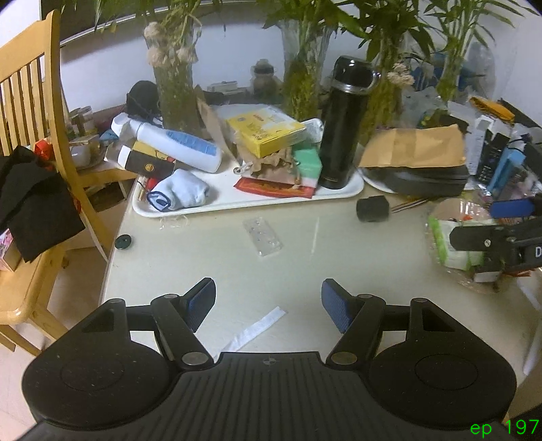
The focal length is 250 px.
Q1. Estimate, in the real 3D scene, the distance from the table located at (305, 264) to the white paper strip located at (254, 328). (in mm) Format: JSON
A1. {"answer_mm": 117}

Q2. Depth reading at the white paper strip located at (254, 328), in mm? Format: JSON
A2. {"answer_mm": 276}

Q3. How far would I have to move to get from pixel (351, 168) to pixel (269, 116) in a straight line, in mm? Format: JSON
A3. {"answer_mm": 195}

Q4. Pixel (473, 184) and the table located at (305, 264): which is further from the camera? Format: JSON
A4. {"answer": "pixel (473, 184)"}

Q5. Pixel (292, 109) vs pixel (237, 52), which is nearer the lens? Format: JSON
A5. {"answer": "pixel (292, 109)"}

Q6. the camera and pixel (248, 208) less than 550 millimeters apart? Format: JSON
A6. {"answer": true}

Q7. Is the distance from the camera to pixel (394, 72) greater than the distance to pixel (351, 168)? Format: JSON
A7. {"answer": false}

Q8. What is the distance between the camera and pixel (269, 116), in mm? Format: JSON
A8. {"answer_mm": 422}

